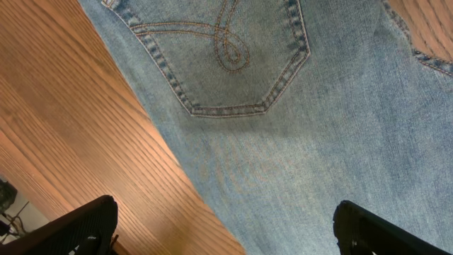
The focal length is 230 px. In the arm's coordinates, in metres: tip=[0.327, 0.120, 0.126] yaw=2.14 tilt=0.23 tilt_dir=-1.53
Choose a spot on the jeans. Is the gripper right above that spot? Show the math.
Jeans: pixel (294, 98)
Going straight down, the gripper lands at: (255, 117)
Offset right in the image ~ 0.035 m
Offset up in the image ~ 0.019 m
Image right, in the arm's axes = (cos(yaw), sin(yaw)) = (cos(2.14), sin(2.14)) = (-0.539, 0.842)
Image up, in the arm's axes = (-sin(yaw), cos(yaw)) = (-0.842, -0.539)
Move = offset right * image right + offset up * image up = 0.035 * (-0.539, 0.842) + 0.019 * (-0.842, -0.539) = (-0.035, 0.019) m
Target = tip + move = (0.327, 0.120) + (-0.035, 0.019) = (0.292, 0.139) m
Distance to move = sqrt((-0.035)**2 + 0.019**2) = 0.040 m
Lined up (within 0.02 m)? 0.040 >= 0.02, so no
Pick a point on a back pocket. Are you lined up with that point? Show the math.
Back pocket: pixel (239, 37)
Going straight down, the gripper lands at: (255, 117)
Offset right in the image ~ -0.016 m
Offset up in the image ~ 0.071 m
Image right, in the arm's axes = (cos(yaw), sin(yaw)) = (cos(2.14), sin(2.14)) = (-0.539, 0.842)
Image up, in the arm's axes = (-sin(yaw), cos(yaw)) = (-0.842, -0.539)
Move = offset right * image right + offset up * image up = -0.016 * (-0.539, 0.842) + 0.071 * (-0.842, -0.539) = (-0.051, -0.052) m
Target = tip + move = (0.327, 0.120) + (-0.051, -0.052) = (0.276, 0.068) m
Distance to move = sqrt((-0.051)**2 + (-0.052)**2) = 0.073 m
Lined up (within 0.02 m)? 0.073 >= 0.02, so no
